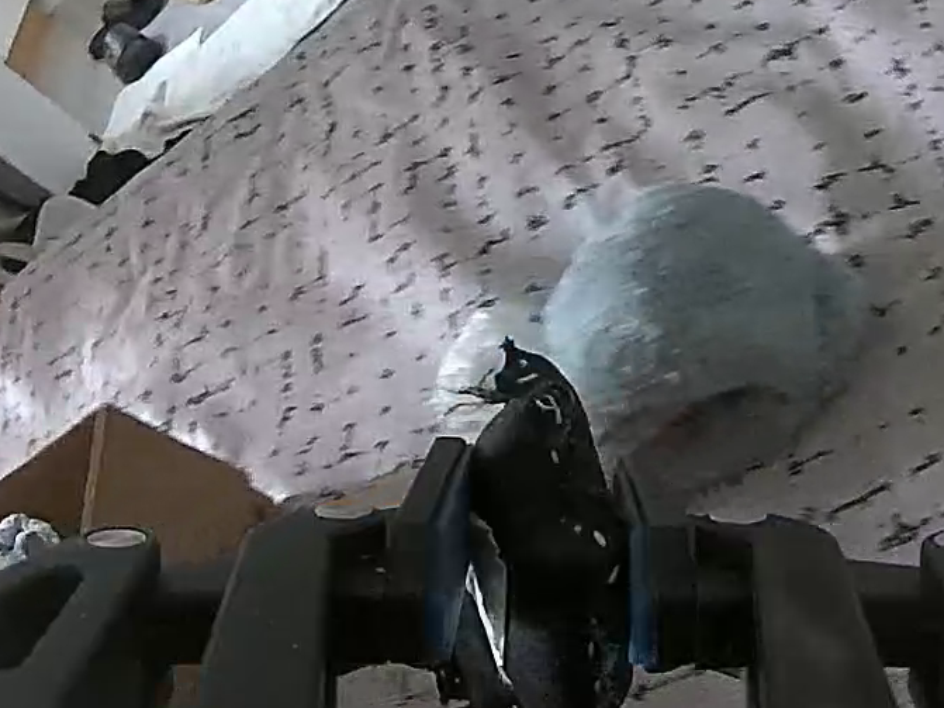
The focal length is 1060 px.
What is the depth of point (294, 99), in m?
0.61
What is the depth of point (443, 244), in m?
0.45
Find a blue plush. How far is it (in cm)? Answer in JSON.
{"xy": [698, 325], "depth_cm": 26.8}
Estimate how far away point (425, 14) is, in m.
0.57
